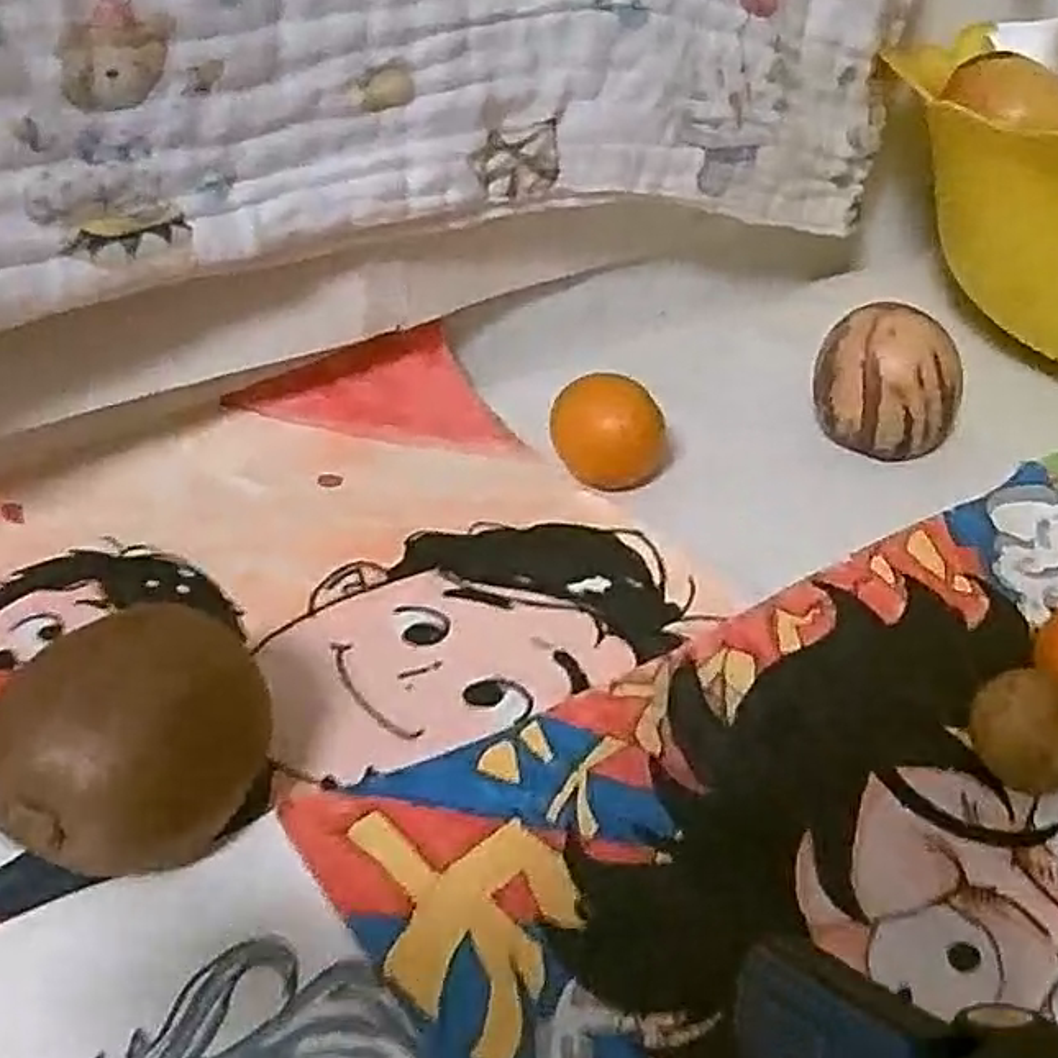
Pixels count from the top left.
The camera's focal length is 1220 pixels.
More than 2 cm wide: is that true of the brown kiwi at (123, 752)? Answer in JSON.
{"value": true}
